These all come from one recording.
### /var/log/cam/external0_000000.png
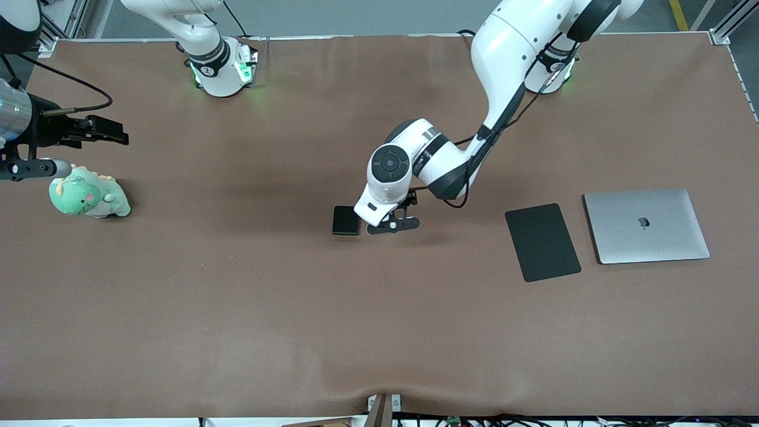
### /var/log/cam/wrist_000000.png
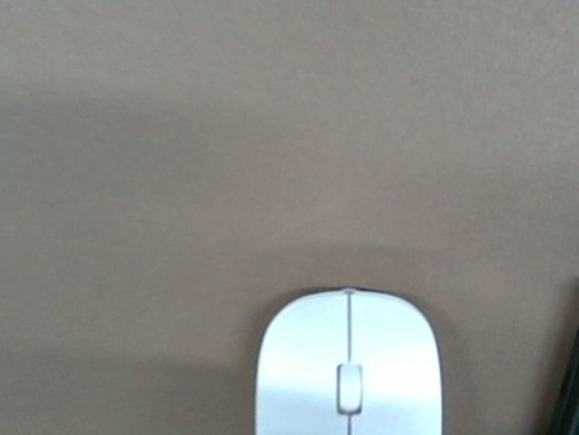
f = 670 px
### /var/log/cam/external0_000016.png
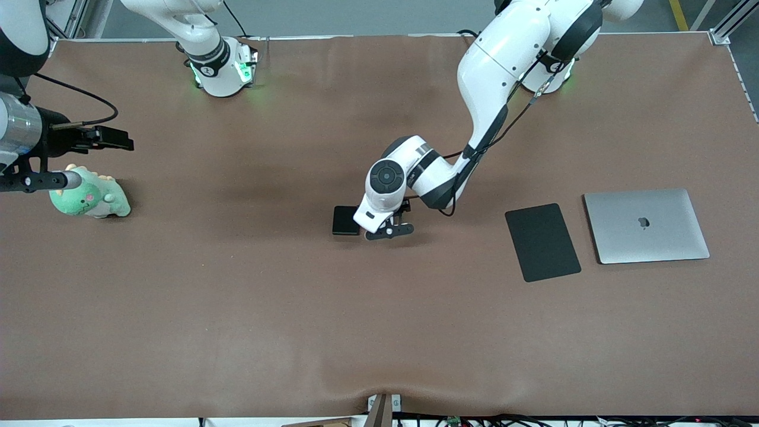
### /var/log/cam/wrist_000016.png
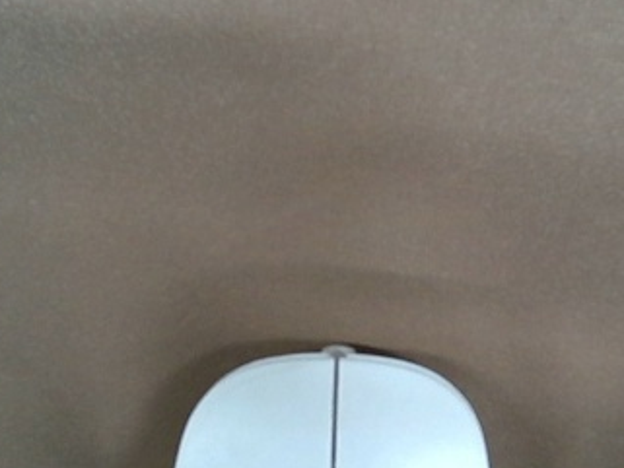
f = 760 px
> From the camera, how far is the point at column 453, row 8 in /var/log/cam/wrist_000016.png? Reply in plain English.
Seen from the camera, the point at column 453, row 8 in /var/log/cam/wrist_000016.png lies at a depth of 4.9 inches.
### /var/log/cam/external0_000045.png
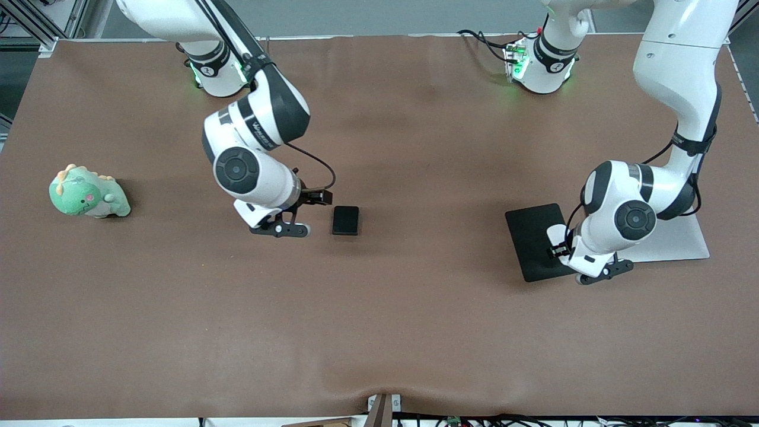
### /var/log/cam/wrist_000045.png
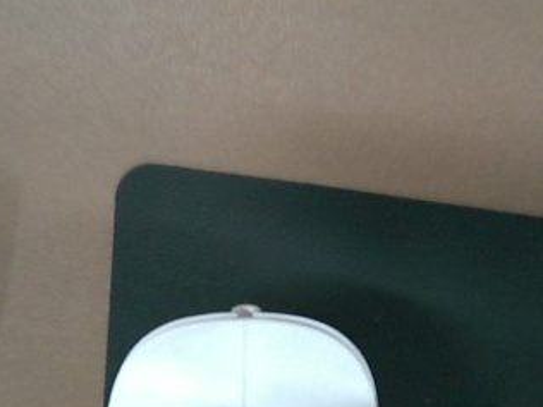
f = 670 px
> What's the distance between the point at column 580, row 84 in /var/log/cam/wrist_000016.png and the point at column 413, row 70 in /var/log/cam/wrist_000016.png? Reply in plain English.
In the real scene, the point at column 580, row 84 in /var/log/cam/wrist_000016.png and the point at column 413, row 70 in /var/log/cam/wrist_000016.png are separated by 1.1 inches, point to point.
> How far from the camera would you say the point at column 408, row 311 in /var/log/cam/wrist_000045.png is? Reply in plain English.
The point at column 408, row 311 in /var/log/cam/wrist_000045.png lies at roughly 7.3 inches from the camera.
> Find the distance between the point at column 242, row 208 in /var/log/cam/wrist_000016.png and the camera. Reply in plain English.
The camera sees the point at column 242, row 208 in /var/log/cam/wrist_000016.png at a depth of 5.2 inches.
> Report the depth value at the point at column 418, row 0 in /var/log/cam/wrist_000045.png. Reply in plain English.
The distance between the lens and the point at column 418, row 0 in /var/log/cam/wrist_000045.png is 6.9 inches.
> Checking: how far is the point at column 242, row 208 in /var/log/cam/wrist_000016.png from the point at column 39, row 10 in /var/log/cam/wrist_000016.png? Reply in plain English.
The point at column 39, row 10 in /var/log/cam/wrist_000016.png lies at a distance from the point at column 242, row 208 in /var/log/cam/wrist_000016.png of about 1.8 inches.
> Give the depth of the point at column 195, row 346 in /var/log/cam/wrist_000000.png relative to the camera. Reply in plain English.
The point at column 195, row 346 in /var/log/cam/wrist_000000.png appears at a camera distance of 8.5 inches.
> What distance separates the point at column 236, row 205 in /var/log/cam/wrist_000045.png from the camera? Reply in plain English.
Measured from the camera, the point at column 236, row 205 in /var/log/cam/wrist_000045.png is 7.4 inches away.
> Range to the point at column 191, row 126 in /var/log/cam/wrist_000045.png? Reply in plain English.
The distance between the lens and the point at column 191, row 126 in /var/log/cam/wrist_000045.png is 7.4 inches.
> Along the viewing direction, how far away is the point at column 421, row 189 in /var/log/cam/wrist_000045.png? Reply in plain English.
The point at column 421, row 189 in /var/log/cam/wrist_000045.png sits 7.2 inches from the camera.
